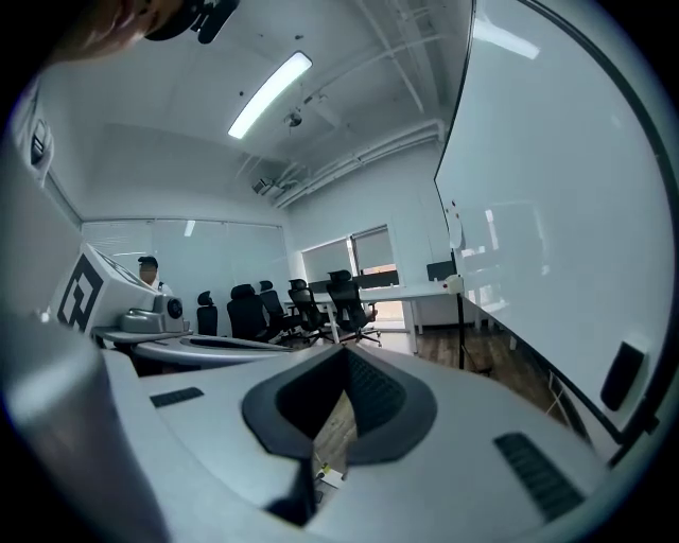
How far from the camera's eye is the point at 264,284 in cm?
275.8

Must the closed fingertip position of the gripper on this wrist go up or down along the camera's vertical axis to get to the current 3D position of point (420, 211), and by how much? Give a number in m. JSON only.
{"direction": "up", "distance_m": 0.893}

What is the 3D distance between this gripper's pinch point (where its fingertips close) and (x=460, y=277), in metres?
1.149

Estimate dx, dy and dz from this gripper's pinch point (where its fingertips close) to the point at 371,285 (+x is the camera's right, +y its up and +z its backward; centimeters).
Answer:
(50.9, -23.6, -256.9)

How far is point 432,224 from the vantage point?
6.784ft

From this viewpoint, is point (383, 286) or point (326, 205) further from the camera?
point (326, 205)

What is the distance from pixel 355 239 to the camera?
2927 mm

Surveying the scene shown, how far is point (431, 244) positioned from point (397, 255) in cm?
53.4

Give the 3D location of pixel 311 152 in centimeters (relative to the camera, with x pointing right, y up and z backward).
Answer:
(-61.3, 231.6, -273.0)

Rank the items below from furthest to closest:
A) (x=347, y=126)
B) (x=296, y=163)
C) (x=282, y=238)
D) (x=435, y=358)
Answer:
(x=282, y=238), (x=296, y=163), (x=347, y=126), (x=435, y=358)

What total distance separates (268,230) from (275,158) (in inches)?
58.56

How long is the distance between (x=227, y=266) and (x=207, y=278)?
0.398 meters

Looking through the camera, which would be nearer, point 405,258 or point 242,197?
point 405,258

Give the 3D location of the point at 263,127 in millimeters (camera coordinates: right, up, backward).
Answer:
(-1276, 2291, -1932)

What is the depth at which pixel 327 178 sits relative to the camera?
8.383ft

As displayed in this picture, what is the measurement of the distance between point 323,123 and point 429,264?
2828 mm

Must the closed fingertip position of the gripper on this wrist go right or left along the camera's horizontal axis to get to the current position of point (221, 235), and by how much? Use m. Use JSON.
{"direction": "left", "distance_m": 2.100}

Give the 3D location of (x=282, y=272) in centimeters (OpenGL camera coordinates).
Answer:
(-127.2, -6.9, -329.2)

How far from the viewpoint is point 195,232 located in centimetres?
201.8

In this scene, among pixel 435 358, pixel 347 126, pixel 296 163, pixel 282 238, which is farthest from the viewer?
pixel 282 238

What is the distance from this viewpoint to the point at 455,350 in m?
1.566

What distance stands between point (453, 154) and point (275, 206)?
3.449m

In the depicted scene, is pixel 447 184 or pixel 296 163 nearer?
pixel 447 184

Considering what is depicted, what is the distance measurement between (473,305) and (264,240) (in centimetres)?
380.2

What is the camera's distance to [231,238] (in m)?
2.519

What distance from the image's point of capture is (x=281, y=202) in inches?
123.55

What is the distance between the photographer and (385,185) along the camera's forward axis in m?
2.365
